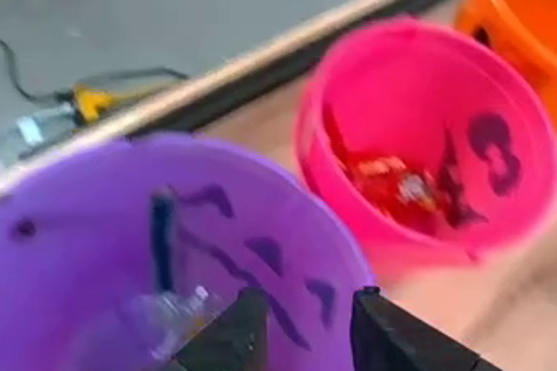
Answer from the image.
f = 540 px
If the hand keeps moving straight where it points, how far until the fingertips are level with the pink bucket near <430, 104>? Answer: It's 27 centimeters.
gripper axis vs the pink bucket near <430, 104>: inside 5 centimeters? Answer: no
